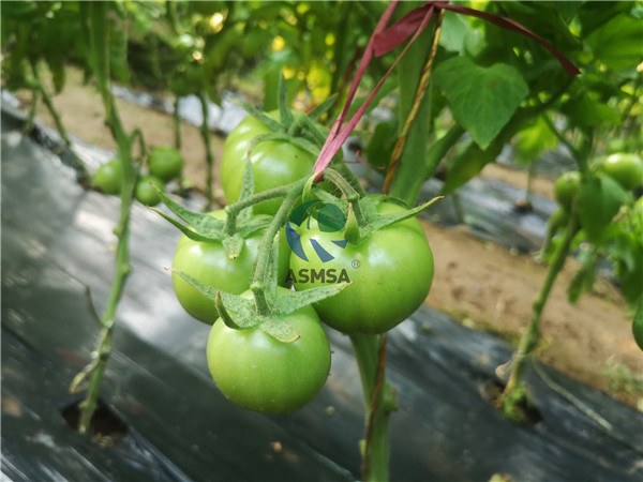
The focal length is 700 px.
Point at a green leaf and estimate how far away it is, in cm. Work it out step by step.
Pixel: (480, 95)
Edge pixels: (439, 65), (510, 117)
Size in the image = sqrt((510 - 439)^2 + (117 - 65)^2) = 88 px
True size: about 5.1 cm
Distance = focal length * true size / size in the image = 700 * 5.1 / 88 = 40.6 cm
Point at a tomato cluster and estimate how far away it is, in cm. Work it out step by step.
Pixel: (353, 262)
Edge pixels: (256, 410), (297, 115)
Size in the image = sqrt((297 - 256)^2 + (410 - 115)^2) = 298 px
True size: about 14.5 cm
Distance = focal length * true size / size in the image = 700 * 14.5 / 298 = 34.1 cm
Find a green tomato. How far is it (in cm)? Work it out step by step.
Pixel: (370, 274)
Edge pixels: (288, 279), (432, 269)
Size in the image = sqrt((432 - 288)^2 + (279 - 269)^2) = 144 px
True size: about 7.0 cm
Distance = focal length * true size / size in the image = 700 * 7.0 / 144 = 34.0 cm
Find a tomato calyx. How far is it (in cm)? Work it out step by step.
Pixel: (271, 310)
Edge pixels: (175, 271), (346, 286)
Size in the image = sqrt((346 - 175)^2 + (286 - 271)^2) = 172 px
True size: about 7.9 cm
Distance = focal length * true size / size in the image = 700 * 7.9 / 172 = 32.2 cm
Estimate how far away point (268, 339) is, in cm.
32.8
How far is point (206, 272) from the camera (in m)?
0.345
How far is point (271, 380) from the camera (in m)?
0.329
